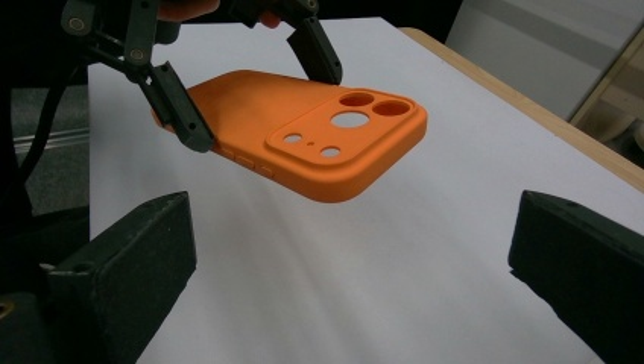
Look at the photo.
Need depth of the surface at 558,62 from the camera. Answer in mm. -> approx. 1273 mm
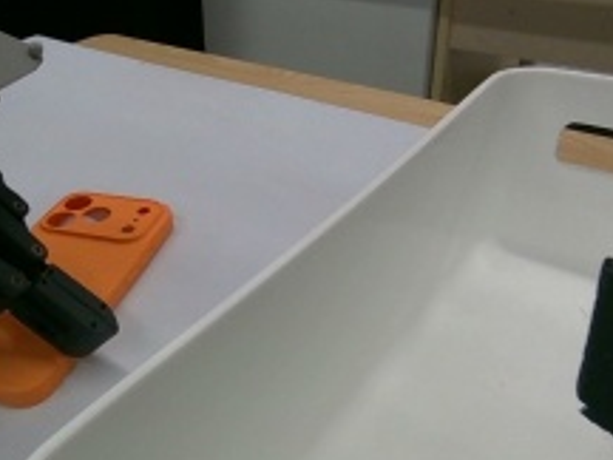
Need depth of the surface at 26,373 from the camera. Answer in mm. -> approx. 243 mm
